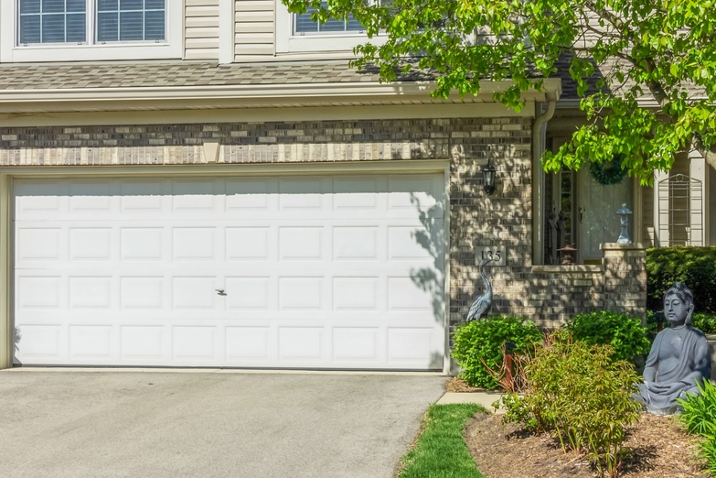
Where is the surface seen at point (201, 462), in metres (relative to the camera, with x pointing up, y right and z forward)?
(-1.85, -1.29, 8.02)

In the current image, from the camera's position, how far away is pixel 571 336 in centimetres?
1024

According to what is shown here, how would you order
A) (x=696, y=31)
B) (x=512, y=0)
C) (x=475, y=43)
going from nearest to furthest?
(x=696, y=31)
(x=512, y=0)
(x=475, y=43)

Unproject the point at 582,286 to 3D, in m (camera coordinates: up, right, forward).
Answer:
(-0.55, 2.67, 10.92)

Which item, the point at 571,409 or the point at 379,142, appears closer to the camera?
the point at 571,409

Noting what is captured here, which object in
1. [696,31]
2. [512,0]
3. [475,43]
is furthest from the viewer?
[475,43]

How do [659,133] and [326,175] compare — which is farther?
[326,175]

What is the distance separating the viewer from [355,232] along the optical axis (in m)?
11.8

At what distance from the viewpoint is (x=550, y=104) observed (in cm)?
1146

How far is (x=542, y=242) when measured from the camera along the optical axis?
46.0 ft

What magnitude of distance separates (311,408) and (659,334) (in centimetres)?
362

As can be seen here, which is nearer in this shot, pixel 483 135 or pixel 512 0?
pixel 512 0

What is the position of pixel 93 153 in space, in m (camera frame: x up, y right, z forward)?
(1.10, -3.35, 11.99)

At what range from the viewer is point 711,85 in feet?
21.6

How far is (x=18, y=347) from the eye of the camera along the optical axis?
41.2 feet

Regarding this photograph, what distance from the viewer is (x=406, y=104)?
11.1 meters

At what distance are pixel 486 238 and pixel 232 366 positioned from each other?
367 cm

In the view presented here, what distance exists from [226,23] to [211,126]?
1.42 metres

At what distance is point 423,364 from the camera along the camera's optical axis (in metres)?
11.7

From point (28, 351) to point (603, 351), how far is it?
8020 millimetres

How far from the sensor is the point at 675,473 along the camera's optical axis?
6.85m

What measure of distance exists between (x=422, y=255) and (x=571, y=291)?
189 cm

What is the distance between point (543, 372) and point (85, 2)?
822 cm
